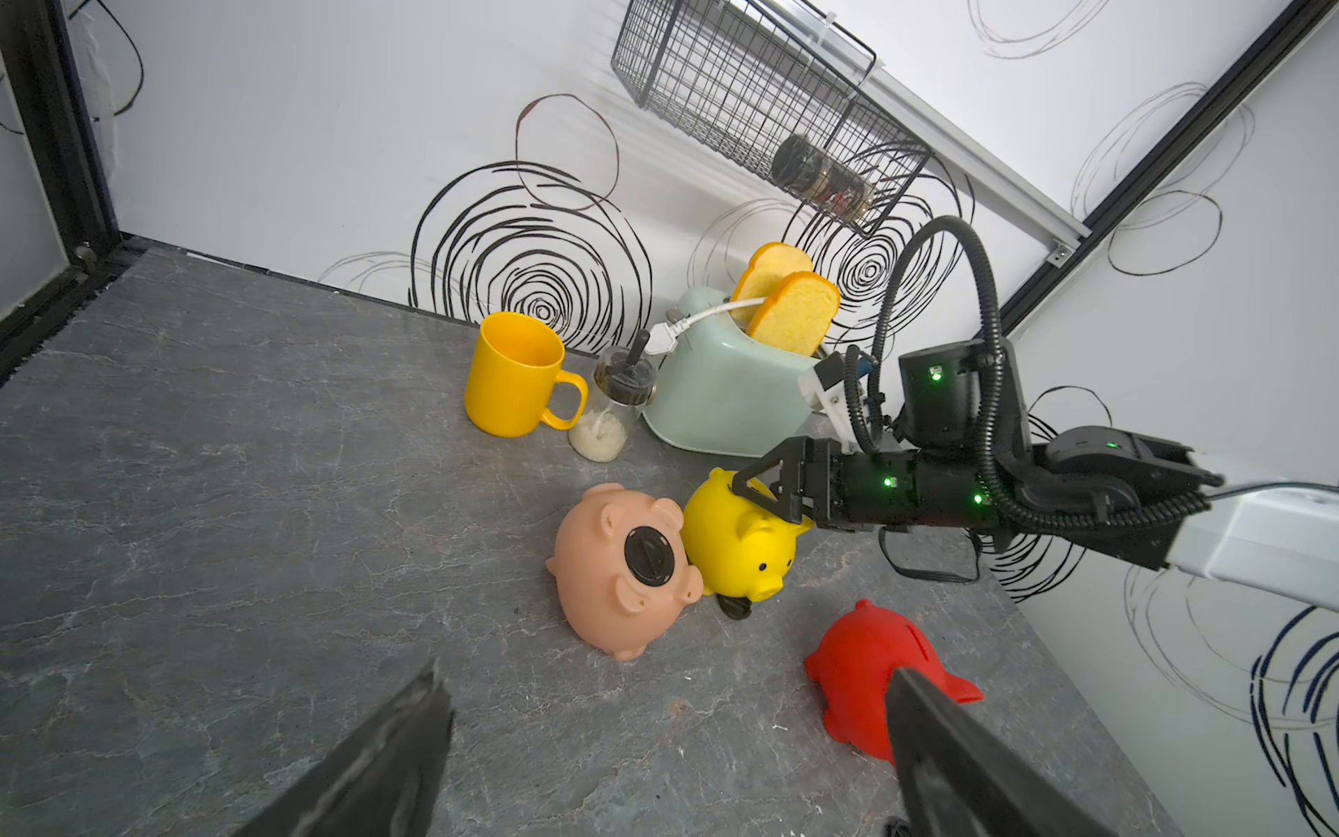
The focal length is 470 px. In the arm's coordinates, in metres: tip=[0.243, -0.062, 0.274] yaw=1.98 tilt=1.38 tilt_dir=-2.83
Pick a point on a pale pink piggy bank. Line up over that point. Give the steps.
Pale pink piggy bank: pixel (621, 568)
Where the gripper would land: below the picture
Gap right in the picture ≈ 0.052 m
Gap up in the picture ≈ 0.154 m
Picture right, in the arm's axes = (cos(yaw), sin(yaw)) = (cos(1.98), sin(1.98)) = (-0.398, 0.917)
Picture up, in the arm's axes = (-sin(yaw), cos(yaw)) = (-0.917, -0.398)
Move = gap right × picture right + gap up × picture up = 0.052 × (-0.398, 0.917) + 0.154 × (-0.917, -0.398) = (-0.162, -0.014) m
New position = tip + move = (0.243, -0.062) + (-0.162, -0.014) = (0.081, -0.076) m
Length of the move = √((-0.162)² + (-0.014)²) = 0.163 m
Lined up before the move (within 0.02 m)? 0.163 ≥ 0.02, so no
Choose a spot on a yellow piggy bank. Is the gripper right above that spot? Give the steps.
Yellow piggy bank: pixel (736, 538)
Where the gripper would land: below the picture
Gap right in the picture ≈ 0.165 m
Gap up in the picture ≈ 0.226 m
Picture right, in the arm's axes = (cos(yaw), sin(yaw)) = (cos(1.98), sin(1.98)) = (-0.398, 0.917)
Picture up, in the arm's axes = (-sin(yaw), cos(yaw)) = (-0.917, -0.398)
Move = gap right × picture right + gap up × picture up = 0.165 × (-0.398, 0.917) + 0.226 × (-0.917, -0.398) = (-0.273, 0.061) m
New position = tip + move = (0.243, -0.062) + (-0.273, 0.061) = (-0.030, -0.001) m
Length of the move = √((-0.273)² + 0.061²) = 0.280 m
Lined up (within 0.02 m)? 0.280 ≥ 0.02, so no
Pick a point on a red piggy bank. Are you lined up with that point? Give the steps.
Red piggy bank: pixel (872, 643)
Where the gripper would land: below the picture
Gap right in the picture ≈ 0.287 m
Gap up in the picture ≈ 0.159 m
Picture right, in the arm's axes = (cos(yaw), sin(yaw)) = (cos(1.98), sin(1.98)) = (-0.398, 0.917)
Picture up, in the arm's axes = (-sin(yaw), cos(yaw)) = (-0.917, -0.398)
Move = gap right × picture right + gap up × picture up = 0.287 × (-0.398, 0.917) + 0.159 × (-0.917, -0.398) = (-0.260, 0.200) m
New position = tip + move = (0.243, -0.062) + (-0.260, 0.200) = (-0.017, 0.138) m
Length of the move = √((-0.260)² + 0.200²) = 0.328 m
Lined up (within 0.02 m)? 0.328 ≥ 0.02, so no
